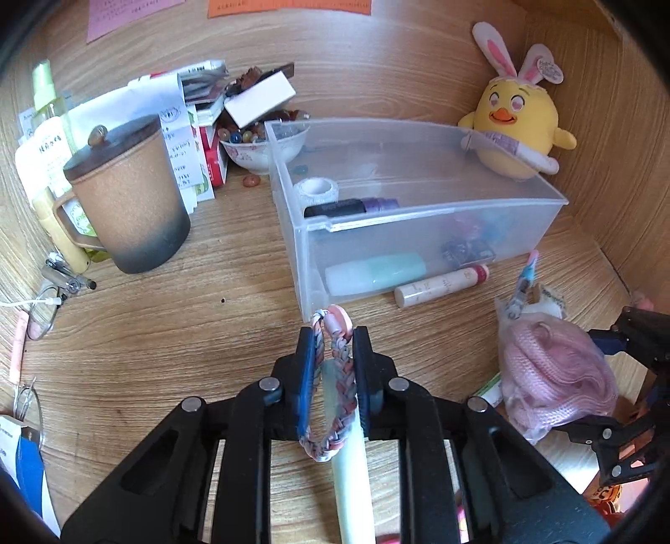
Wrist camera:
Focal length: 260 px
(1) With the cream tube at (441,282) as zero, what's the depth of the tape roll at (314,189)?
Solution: ~49 mm
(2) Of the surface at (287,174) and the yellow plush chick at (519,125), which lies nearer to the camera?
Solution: the surface at (287,174)
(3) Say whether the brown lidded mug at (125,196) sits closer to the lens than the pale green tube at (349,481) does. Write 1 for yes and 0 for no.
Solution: 0
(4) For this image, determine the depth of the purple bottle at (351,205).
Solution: ~197 mm
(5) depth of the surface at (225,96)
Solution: ~219 mm
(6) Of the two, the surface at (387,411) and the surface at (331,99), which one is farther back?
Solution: the surface at (331,99)
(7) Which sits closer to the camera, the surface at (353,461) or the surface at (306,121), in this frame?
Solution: the surface at (353,461)
